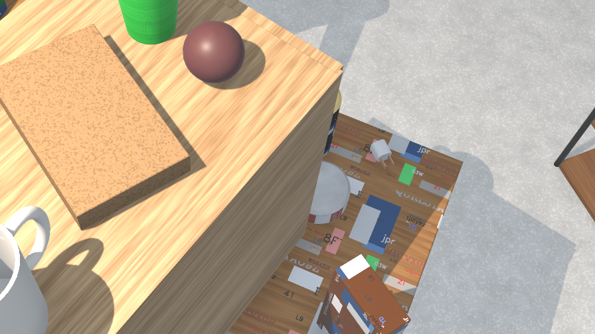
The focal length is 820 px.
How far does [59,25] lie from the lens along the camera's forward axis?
0.783 m

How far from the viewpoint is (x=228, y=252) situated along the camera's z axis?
0.805 meters

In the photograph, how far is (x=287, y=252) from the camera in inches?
42.50

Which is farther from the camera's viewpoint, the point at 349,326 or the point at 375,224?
the point at 375,224

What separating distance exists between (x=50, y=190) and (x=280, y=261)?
430 mm

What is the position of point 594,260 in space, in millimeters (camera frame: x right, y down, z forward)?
(775, 246, 2146)

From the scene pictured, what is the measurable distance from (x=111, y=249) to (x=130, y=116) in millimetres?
116

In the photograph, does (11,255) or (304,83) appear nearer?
(11,255)

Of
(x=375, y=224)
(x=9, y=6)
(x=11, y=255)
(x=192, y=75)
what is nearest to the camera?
(x=11, y=255)

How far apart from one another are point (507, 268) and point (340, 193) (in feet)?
3.743

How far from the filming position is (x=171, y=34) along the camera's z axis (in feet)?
2.581

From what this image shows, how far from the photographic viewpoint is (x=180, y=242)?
0.684 metres

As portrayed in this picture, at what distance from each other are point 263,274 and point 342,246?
0.134 metres

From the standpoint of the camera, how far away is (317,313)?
105.3 centimetres

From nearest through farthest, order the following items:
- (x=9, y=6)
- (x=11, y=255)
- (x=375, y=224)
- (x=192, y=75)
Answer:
(x=11, y=255) < (x=192, y=75) < (x=9, y=6) < (x=375, y=224)

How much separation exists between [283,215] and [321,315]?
0.520 ft

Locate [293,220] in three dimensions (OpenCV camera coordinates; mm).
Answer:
(-5, 64, 988)

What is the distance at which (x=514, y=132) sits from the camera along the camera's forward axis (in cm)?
232.5

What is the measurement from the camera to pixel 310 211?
3.567ft

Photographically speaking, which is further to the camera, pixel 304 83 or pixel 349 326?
pixel 349 326

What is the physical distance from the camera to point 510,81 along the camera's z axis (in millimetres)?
2413

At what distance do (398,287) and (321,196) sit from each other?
15.8cm

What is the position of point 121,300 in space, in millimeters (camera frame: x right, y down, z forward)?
(-141, 107, 655)
